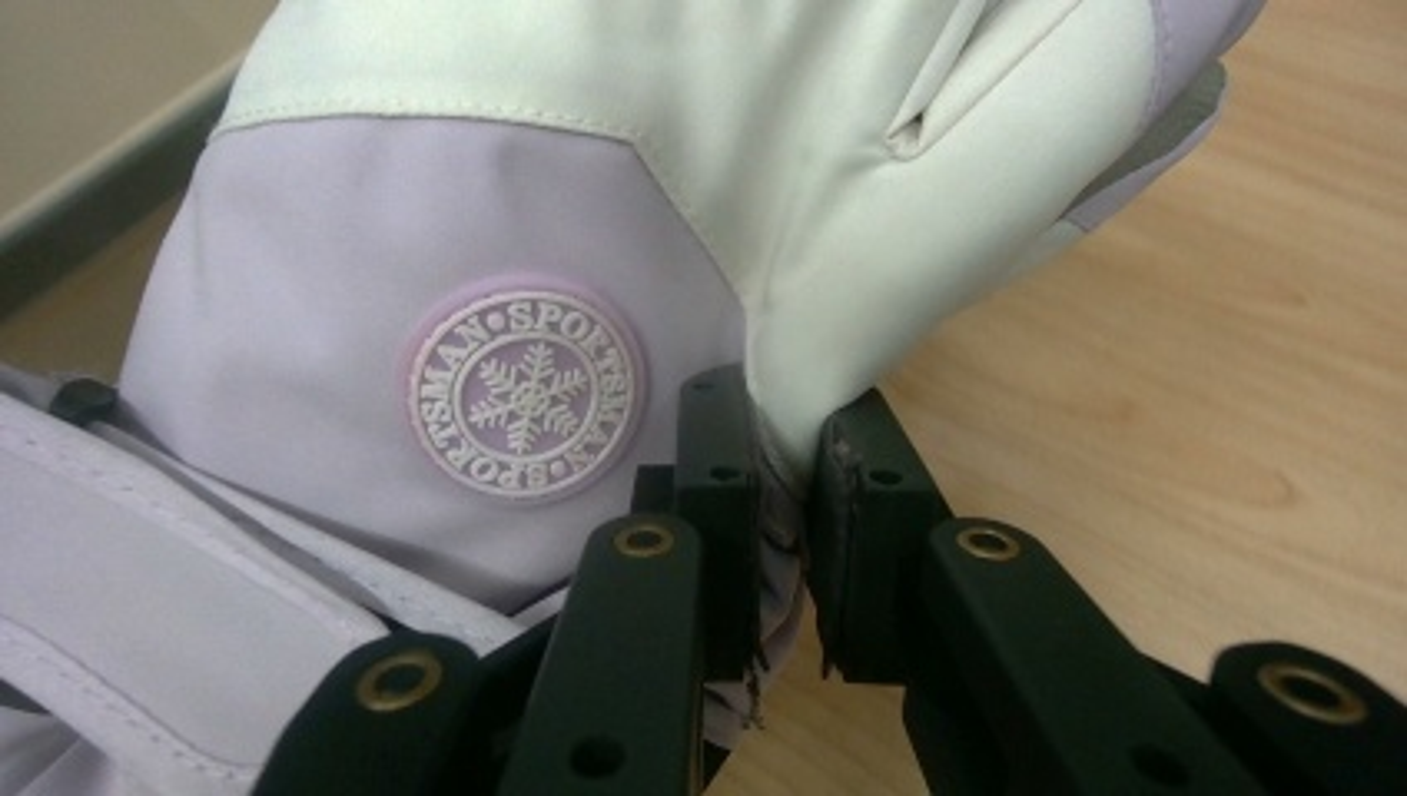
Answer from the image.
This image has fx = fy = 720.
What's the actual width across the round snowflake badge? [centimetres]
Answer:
2.8 cm
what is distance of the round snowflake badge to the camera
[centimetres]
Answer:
8.9 cm
